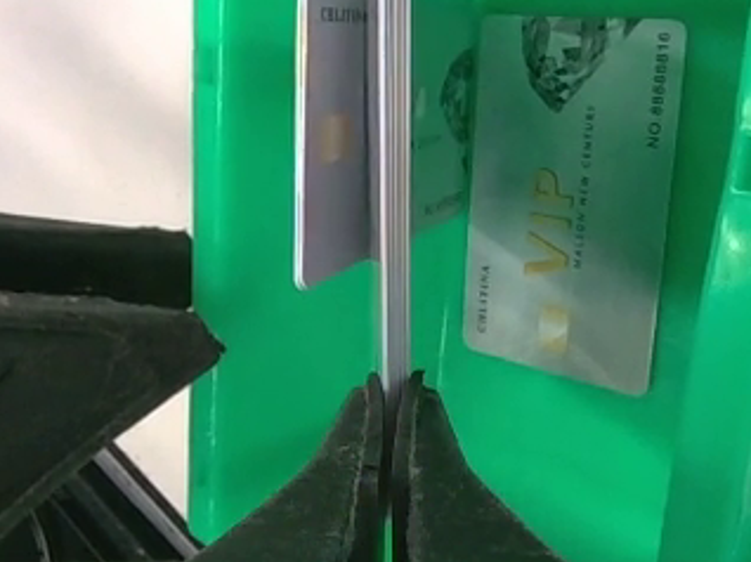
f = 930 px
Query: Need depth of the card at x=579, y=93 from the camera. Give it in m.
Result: Its depth is about 0.22 m.
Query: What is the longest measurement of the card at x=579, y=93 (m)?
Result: Approximately 0.09 m.
